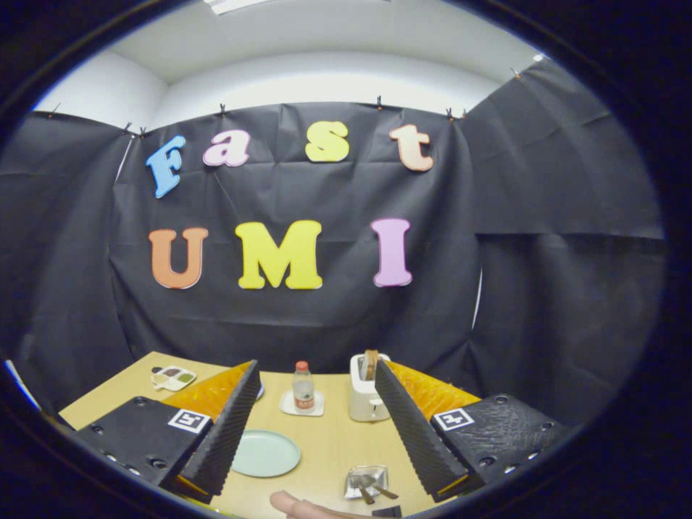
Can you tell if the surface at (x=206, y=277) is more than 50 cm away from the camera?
Yes.

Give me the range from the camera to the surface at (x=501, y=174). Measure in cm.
About 73.3 cm.

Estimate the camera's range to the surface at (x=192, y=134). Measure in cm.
About 85.7 cm.

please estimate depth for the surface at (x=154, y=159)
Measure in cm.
About 82.5 cm.

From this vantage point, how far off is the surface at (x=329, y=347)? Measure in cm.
About 91.4 cm.

